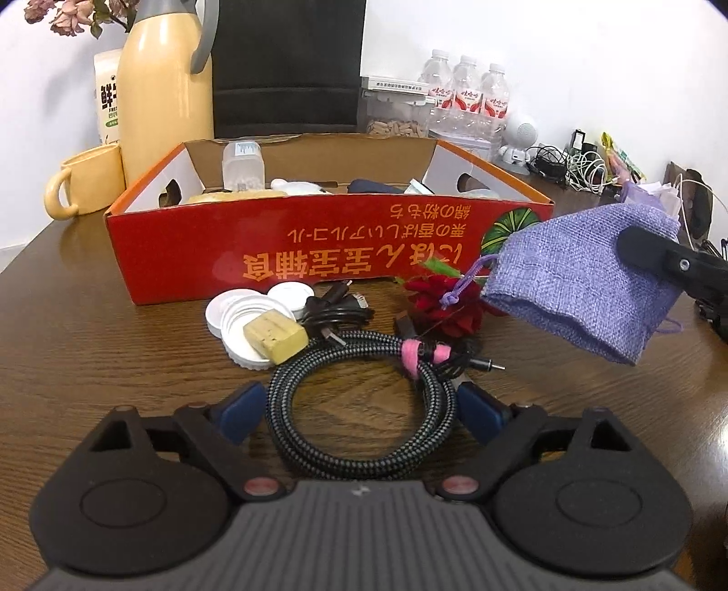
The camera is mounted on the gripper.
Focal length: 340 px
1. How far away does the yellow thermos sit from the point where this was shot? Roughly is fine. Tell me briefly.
It's roughly 0.30 m from the lens.
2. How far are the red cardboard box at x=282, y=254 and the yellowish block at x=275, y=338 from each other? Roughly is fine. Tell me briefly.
My estimate is 0.07 m.
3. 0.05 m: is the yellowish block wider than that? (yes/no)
No
